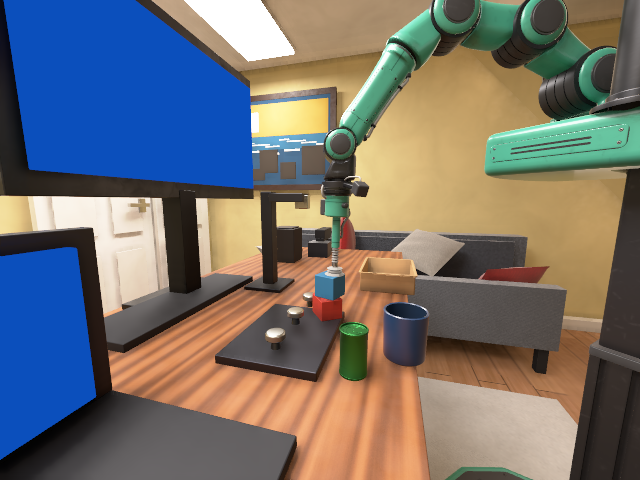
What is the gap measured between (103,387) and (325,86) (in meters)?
3.064

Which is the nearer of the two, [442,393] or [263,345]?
[263,345]

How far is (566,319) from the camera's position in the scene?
2.434m

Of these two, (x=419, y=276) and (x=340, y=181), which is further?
(x=419, y=276)

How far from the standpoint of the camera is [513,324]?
1.804 metres

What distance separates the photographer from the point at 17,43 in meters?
0.385

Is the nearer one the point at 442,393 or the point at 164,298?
the point at 164,298

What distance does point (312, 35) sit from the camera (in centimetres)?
237.8

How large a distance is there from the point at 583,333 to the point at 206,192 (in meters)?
3.239

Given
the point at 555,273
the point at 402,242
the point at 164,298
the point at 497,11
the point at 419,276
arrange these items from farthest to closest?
the point at 555,273, the point at 402,242, the point at 419,276, the point at 164,298, the point at 497,11

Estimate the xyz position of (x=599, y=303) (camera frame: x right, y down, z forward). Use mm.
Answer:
(2530, 575, 2434)

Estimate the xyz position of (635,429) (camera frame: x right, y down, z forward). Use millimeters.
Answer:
(496, 298, 423)

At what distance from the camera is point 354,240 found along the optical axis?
2.366 m

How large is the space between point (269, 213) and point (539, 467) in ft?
5.120

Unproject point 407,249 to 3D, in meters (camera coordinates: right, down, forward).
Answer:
(0.718, 0.078, 2.205)

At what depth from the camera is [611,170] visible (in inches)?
16.89

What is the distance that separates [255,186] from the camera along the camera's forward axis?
308.6cm

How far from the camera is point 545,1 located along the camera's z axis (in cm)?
48.0

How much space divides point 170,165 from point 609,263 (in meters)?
3.410

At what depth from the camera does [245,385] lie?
0.402 metres

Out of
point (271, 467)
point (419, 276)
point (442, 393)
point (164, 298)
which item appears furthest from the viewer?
point (419, 276)

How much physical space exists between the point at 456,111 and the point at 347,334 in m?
2.804

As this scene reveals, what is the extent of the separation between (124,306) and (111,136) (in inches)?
16.10
